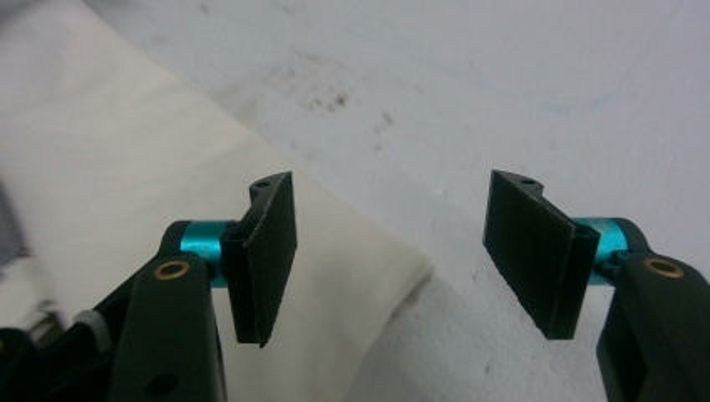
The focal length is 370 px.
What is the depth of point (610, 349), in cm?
6.9
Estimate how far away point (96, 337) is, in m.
0.062
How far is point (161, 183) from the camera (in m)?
0.184
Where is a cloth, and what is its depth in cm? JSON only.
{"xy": [129, 158], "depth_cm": 19.8}
